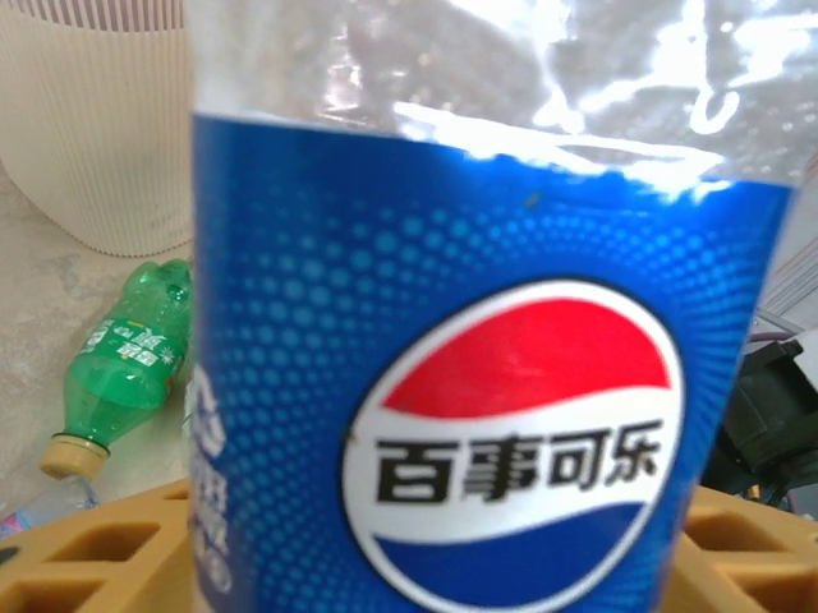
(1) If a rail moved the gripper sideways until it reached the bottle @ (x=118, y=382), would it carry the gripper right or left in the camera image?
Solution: Left
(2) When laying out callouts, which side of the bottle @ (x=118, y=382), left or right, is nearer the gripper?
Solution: Right
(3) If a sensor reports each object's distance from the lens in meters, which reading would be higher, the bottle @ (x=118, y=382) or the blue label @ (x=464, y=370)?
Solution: The bottle
